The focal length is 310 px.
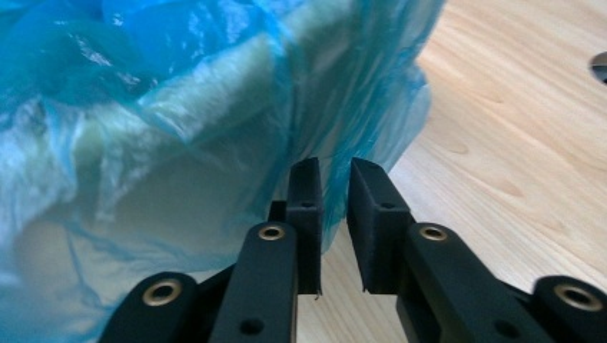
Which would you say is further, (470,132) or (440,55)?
(440,55)

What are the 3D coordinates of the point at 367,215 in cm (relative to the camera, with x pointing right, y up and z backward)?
(1.7, -1.2, -8.2)

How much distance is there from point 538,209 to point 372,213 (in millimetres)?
220

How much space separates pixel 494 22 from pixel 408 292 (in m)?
0.36

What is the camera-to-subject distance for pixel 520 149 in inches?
9.98

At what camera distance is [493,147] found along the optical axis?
257mm

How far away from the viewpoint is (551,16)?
12.61 inches

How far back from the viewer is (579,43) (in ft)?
0.98

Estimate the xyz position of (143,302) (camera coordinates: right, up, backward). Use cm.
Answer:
(-2.8, -2.3, -5.5)

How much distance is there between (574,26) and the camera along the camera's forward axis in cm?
30.9

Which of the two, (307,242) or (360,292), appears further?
(360,292)

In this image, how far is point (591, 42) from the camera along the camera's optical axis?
29.7 centimetres

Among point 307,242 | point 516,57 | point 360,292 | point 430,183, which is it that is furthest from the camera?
point 516,57

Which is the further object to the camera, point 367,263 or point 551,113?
point 551,113

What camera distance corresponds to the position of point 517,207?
0.23 meters

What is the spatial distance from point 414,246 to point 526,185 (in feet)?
0.75

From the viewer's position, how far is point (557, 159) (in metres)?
0.24

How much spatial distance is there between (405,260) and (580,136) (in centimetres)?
27.4

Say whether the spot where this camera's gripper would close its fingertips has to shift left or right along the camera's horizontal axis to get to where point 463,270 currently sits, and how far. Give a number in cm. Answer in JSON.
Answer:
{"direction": "right", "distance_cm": 2.1}

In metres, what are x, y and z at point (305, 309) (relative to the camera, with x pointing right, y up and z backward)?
(0.002, -0.097, -0.218)

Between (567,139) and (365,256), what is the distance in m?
0.27

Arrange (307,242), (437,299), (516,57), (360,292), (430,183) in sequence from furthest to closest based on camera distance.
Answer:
(516,57)
(430,183)
(360,292)
(307,242)
(437,299)

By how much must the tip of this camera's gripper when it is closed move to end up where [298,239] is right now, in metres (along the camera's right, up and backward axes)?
(-0.010, -0.010, 0.036)

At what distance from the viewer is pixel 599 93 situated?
268mm

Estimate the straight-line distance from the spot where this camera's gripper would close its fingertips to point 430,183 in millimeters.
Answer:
166

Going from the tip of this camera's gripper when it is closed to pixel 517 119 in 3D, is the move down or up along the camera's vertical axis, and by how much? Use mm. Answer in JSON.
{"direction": "up", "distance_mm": 52}

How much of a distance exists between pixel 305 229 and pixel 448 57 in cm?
30.6
